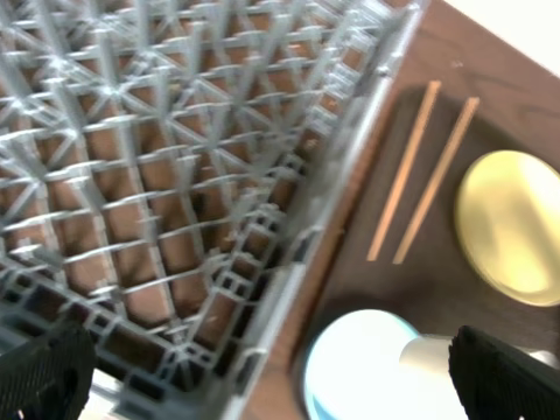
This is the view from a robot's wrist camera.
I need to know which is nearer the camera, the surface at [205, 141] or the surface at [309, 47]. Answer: surface at [205, 141]
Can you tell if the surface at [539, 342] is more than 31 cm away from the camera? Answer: yep
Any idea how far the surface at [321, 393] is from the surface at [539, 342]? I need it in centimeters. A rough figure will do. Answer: 27
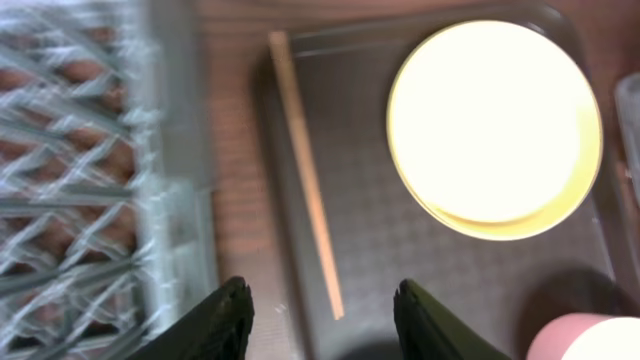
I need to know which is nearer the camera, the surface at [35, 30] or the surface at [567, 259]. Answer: surface at [35, 30]
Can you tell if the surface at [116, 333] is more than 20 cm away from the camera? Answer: yep
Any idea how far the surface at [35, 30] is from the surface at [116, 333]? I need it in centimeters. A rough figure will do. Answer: 24
